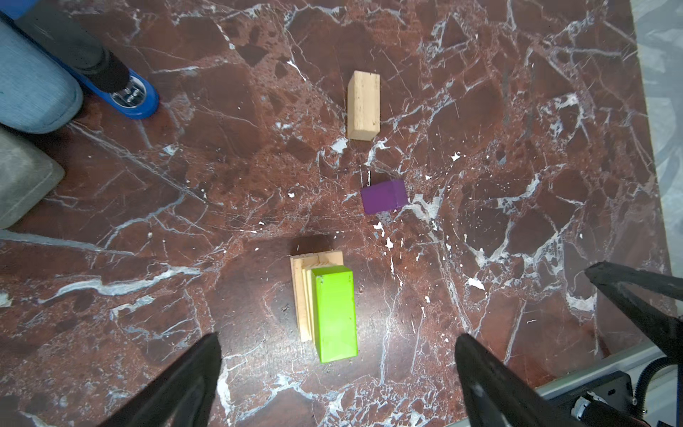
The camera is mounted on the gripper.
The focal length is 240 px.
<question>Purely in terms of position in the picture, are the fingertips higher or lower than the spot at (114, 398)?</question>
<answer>Higher</answer>
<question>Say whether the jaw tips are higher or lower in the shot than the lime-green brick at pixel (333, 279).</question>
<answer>Lower</answer>
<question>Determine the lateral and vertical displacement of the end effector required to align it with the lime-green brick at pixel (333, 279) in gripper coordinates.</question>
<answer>Left by 3 millimetres, down by 36 millimetres</answer>
